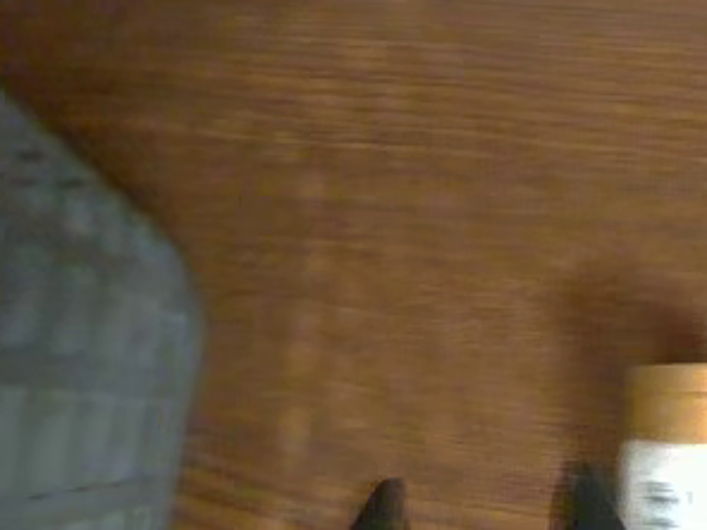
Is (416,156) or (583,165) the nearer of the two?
(583,165)

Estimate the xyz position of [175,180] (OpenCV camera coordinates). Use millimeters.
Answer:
(-79, -39, 368)

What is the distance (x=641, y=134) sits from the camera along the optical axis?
1.034 feet

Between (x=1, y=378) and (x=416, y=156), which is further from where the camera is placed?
(x=416, y=156)

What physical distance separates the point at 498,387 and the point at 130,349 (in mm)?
138

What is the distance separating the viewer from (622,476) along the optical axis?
0.287 metres

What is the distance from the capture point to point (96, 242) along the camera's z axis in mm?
245

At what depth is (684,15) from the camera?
1.056ft

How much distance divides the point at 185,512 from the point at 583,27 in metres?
0.268

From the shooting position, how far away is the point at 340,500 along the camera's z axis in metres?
0.315

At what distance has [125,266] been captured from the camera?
26.4cm

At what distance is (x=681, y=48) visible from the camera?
0.318 meters

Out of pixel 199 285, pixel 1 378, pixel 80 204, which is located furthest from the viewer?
pixel 199 285

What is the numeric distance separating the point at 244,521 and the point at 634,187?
0.688 feet

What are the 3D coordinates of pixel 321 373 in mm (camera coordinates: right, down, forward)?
(-12, 45, 329)

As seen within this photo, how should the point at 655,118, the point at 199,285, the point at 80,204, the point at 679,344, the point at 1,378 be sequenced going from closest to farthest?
the point at 1,378 < the point at 80,204 < the point at 679,344 < the point at 655,118 < the point at 199,285

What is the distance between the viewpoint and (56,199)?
0.735ft

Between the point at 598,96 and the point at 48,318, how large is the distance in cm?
23.0

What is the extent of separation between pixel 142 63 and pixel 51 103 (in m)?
0.048

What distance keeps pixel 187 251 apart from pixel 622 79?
206mm

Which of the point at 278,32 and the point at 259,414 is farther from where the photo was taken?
the point at 278,32

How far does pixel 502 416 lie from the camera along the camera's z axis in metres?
0.305

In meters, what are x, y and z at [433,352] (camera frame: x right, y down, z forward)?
(0.034, 0.036, 0.318)
